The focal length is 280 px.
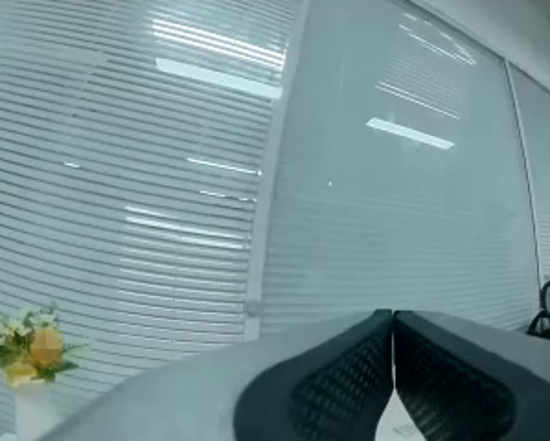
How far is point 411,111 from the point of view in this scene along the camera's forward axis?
0.78 metres

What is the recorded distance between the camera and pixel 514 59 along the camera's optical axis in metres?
0.96

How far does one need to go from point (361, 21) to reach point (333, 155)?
55.5 centimetres

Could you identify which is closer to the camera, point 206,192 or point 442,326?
point 442,326

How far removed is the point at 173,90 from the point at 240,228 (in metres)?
0.38

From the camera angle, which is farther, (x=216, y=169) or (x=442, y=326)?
(x=216, y=169)

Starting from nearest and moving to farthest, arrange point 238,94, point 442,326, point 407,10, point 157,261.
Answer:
point 442,326 < point 157,261 < point 238,94 < point 407,10

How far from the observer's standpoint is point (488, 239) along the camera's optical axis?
76.5cm

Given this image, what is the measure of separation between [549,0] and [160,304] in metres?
3.05

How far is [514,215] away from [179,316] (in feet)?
3.74

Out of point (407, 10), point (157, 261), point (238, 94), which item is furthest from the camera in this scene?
point (407, 10)

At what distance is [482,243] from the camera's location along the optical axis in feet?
2.49

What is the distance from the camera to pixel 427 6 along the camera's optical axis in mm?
875

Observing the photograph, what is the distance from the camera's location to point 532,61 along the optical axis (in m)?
1.02

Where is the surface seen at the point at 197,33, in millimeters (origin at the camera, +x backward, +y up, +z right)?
(-709, 498, -249)

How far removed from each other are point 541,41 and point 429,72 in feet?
4.92

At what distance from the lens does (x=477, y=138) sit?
822 millimetres

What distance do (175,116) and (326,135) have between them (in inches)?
14.99

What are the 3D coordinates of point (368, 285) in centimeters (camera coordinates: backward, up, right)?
(-67.9, -17.2, 22.7)

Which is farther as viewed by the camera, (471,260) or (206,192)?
(471,260)

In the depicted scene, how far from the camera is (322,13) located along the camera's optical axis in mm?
776

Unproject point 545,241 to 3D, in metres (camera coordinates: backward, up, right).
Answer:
(-0.823, -0.141, 1.128)

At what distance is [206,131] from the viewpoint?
67.9 centimetres
